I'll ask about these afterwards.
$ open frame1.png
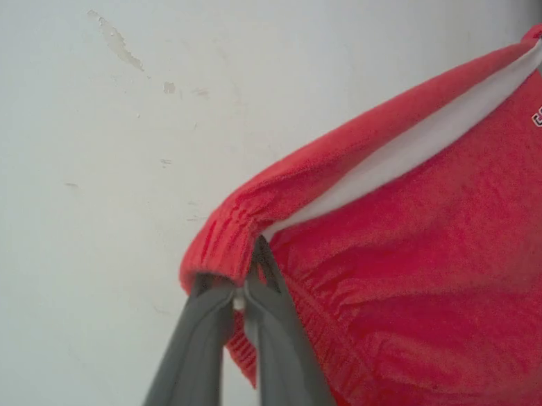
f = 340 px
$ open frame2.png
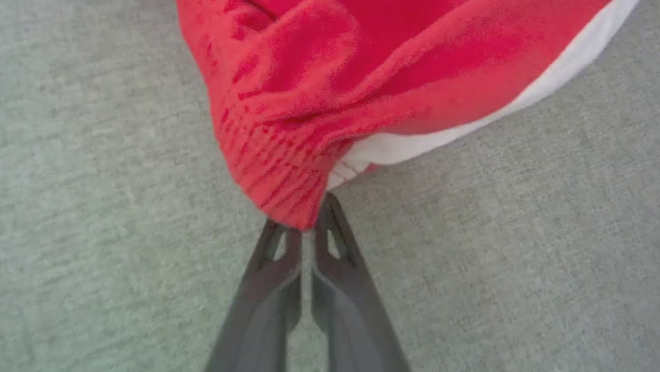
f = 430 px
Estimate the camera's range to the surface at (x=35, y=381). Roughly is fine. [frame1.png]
approx. 17 in
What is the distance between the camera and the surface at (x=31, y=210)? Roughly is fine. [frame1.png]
approx. 16 in
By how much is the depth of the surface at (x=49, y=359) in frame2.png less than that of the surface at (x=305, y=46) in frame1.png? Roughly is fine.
18 in
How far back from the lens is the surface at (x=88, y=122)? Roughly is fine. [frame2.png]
approx. 5 in
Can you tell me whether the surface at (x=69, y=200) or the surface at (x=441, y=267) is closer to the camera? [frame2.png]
the surface at (x=69, y=200)
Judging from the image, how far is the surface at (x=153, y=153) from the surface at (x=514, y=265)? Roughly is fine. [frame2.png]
approx. 4 in
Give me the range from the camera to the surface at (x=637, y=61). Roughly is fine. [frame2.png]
approx. 6 in
